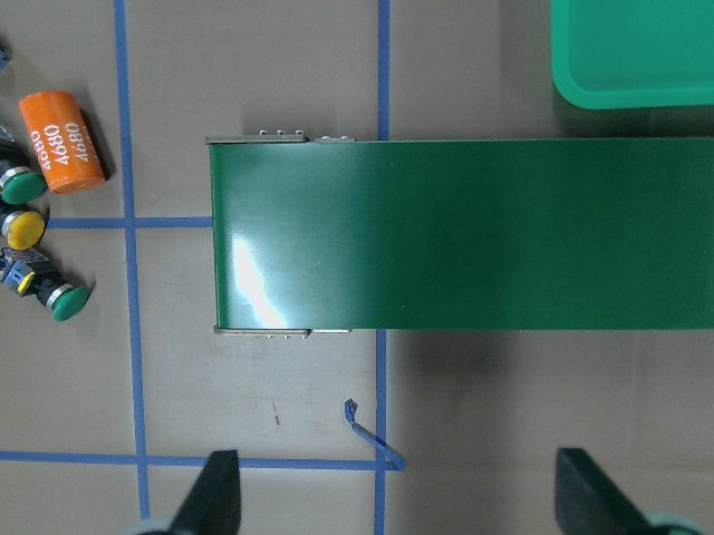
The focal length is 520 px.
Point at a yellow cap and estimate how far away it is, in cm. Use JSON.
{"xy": [26, 229], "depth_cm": 46.9}
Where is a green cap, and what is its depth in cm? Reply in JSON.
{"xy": [23, 186], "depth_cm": 45.8}
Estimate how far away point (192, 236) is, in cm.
48.8
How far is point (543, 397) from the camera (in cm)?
49.2
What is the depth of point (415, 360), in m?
0.493
